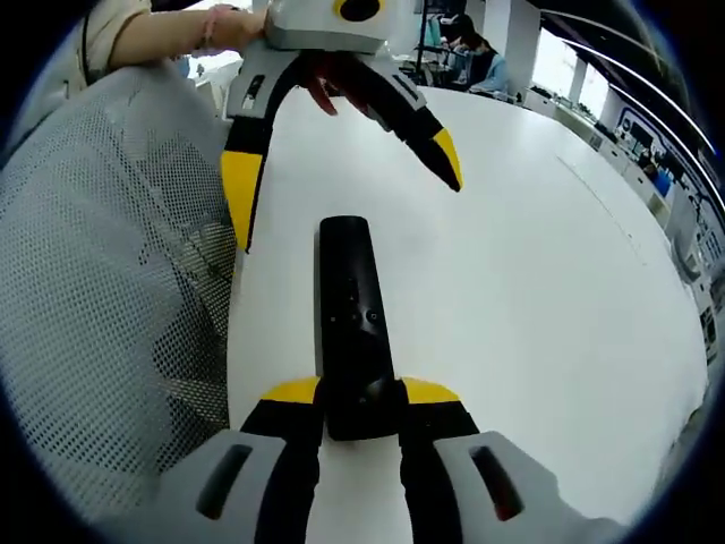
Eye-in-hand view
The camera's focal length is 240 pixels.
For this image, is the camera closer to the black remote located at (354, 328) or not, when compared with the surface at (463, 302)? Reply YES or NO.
YES
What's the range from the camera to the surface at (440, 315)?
149 millimeters
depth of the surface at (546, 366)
122 millimeters
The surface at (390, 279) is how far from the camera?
166 millimeters
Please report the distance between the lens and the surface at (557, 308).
148 millimeters
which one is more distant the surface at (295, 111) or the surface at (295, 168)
the surface at (295, 111)
